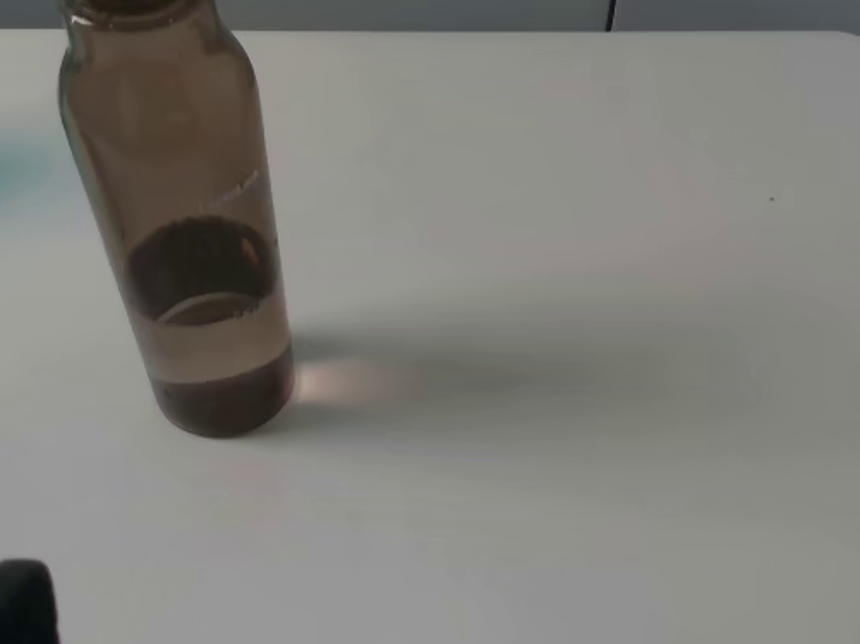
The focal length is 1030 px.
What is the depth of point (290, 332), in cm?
49.7
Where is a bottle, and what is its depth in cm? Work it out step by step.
Position in the image: (160, 110)
Opposite edges: (84, 183), (265, 159)
Span in pixels = sqrt((265 - 84)^2 + (183 - 159)^2) = 183 px
Actual span: about 6.2 cm
Depth = focal length * actual span / span in pixels = 1030 * 6.2 / 183 = 34.9 cm
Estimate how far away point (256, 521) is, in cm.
42.8
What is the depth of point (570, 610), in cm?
40.2
